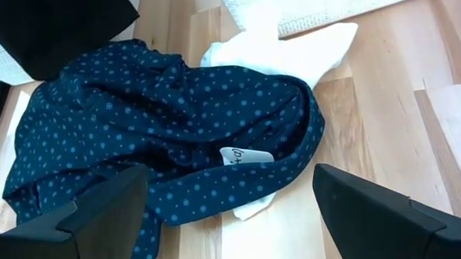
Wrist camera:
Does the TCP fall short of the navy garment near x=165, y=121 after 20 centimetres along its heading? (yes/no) No
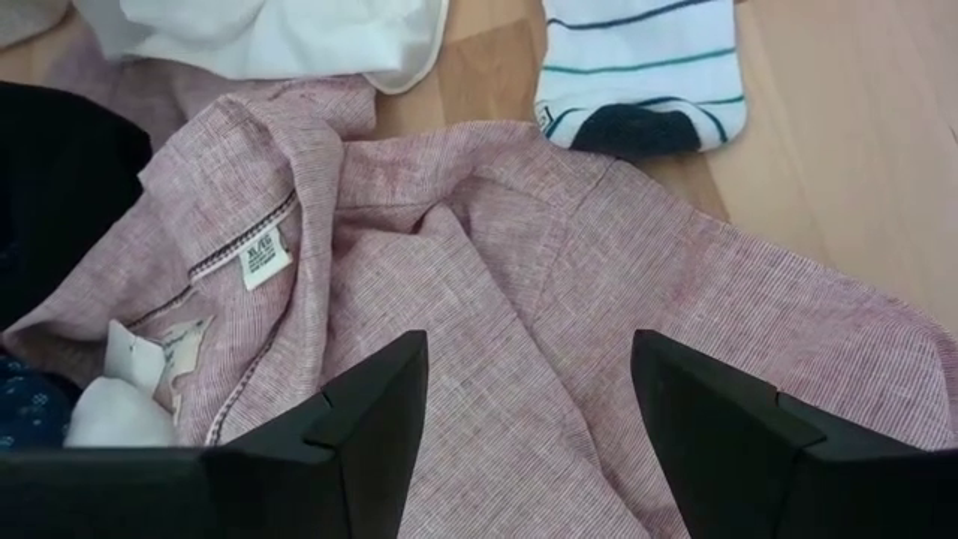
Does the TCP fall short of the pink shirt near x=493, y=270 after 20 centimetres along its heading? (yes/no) No
